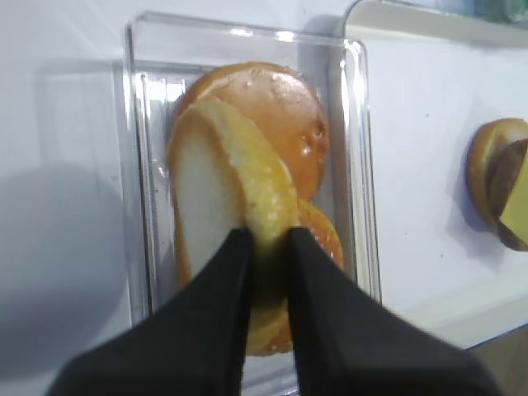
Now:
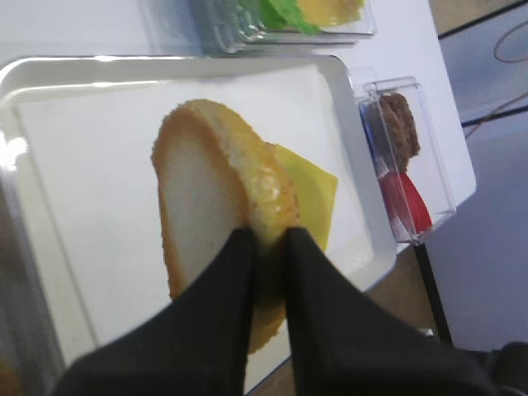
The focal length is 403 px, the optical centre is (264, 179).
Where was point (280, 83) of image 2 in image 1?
out of view
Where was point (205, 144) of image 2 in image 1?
moved
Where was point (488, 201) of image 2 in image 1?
out of view
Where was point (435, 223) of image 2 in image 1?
out of view
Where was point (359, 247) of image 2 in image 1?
out of view
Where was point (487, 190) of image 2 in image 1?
out of view
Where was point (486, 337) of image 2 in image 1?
out of view
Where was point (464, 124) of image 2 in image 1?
out of view
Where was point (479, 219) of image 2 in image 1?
out of view
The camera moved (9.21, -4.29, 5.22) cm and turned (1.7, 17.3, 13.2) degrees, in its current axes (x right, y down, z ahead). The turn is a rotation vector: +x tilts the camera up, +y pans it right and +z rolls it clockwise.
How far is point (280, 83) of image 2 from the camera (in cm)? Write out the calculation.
Match in image 1: out of view, so can't triangulate
Depth by eye ≈ 40.9 cm
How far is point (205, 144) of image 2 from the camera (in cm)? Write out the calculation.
Match in image 1: it moved, so can't triangulate
Depth by eye ≈ 12.6 cm
